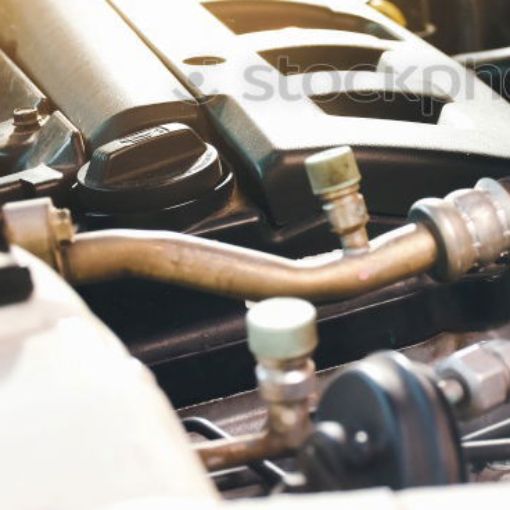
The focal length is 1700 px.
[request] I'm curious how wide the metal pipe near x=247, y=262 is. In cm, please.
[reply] ~1.9 centimeters
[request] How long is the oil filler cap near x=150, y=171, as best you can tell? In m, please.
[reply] ~0.070 meters
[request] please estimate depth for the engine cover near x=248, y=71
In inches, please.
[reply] ~36.4 inches
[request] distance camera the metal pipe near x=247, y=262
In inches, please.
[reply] ~27.8 inches
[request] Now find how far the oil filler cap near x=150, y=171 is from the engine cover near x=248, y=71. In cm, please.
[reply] ~12.6 centimeters
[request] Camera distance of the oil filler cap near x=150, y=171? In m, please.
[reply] ~0.814 meters
